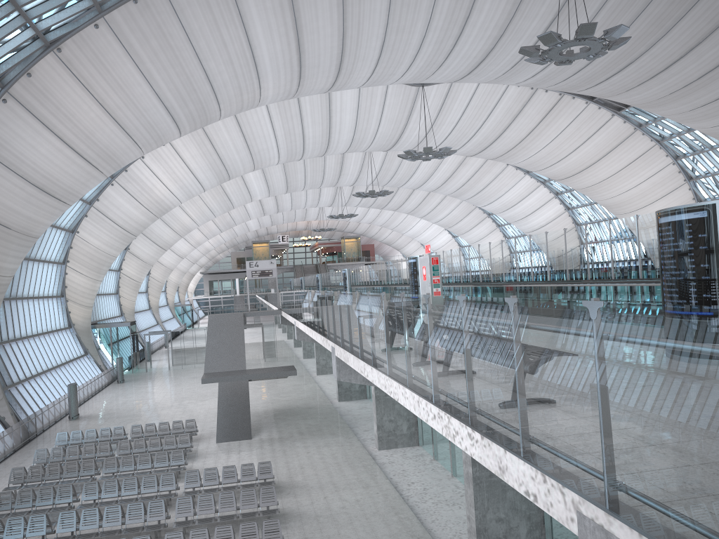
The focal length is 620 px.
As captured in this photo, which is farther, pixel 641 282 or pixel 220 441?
pixel 220 441

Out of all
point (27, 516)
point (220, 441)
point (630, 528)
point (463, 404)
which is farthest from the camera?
point (220, 441)

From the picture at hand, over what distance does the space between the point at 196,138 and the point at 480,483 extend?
111ft

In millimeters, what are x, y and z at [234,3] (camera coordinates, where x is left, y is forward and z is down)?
(4775, 23857, -10182)

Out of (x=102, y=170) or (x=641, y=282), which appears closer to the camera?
(x=641, y=282)

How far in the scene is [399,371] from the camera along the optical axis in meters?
7.25

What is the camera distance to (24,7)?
19529mm

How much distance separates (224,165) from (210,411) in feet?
65.8

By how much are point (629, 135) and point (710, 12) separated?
1928 cm

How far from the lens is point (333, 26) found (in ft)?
86.7

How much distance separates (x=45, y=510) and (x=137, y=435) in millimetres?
8128

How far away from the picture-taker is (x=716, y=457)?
2356mm

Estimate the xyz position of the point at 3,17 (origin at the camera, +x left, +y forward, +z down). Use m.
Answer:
(10.79, 18.86, -7.63)

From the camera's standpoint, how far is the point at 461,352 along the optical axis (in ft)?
16.8

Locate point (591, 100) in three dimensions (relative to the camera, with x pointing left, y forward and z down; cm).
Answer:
(-1670, 4481, -1215)

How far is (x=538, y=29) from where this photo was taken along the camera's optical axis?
95.7 feet

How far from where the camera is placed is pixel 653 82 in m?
33.5

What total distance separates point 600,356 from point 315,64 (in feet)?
90.7

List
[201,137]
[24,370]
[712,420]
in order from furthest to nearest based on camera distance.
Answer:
[201,137] > [24,370] > [712,420]

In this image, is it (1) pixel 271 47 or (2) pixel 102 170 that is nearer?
(1) pixel 271 47

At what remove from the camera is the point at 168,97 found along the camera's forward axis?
26.5 meters

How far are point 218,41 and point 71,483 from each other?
1716 centimetres

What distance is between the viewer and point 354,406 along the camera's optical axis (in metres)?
31.2
